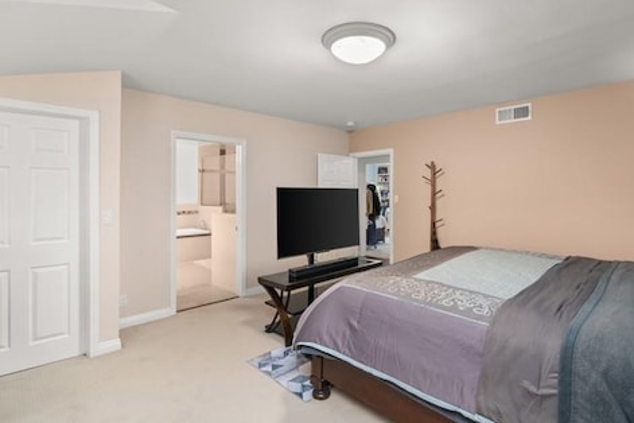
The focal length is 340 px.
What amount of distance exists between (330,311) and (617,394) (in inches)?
59.3

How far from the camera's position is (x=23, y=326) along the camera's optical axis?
286 cm

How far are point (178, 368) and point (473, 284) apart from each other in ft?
7.60

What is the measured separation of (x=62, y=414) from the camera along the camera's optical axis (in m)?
2.32

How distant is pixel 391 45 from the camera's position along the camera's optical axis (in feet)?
7.50

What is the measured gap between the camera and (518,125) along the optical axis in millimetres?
3707

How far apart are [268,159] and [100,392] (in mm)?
3079

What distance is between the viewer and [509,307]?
172 centimetres

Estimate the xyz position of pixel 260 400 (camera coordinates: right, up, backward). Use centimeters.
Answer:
(-36, -124, -237)

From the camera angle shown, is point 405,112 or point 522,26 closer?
point 522,26

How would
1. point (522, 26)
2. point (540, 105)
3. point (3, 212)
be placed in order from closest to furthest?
point (522, 26) → point (3, 212) → point (540, 105)

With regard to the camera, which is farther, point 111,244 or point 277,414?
point 111,244

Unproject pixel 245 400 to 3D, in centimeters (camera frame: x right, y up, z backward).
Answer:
(-45, -124, -237)

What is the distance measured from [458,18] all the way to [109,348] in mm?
3703

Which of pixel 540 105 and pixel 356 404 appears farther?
pixel 540 105

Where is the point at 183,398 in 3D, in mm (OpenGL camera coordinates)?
(-873, -1236, -2435)

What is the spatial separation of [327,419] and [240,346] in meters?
1.26

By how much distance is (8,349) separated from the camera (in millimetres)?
2809

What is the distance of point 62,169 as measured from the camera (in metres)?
2.96

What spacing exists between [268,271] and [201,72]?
2.76 metres

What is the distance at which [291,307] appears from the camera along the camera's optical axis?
11.7 feet

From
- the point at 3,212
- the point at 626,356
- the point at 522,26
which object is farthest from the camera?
the point at 3,212

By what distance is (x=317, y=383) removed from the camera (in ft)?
7.84
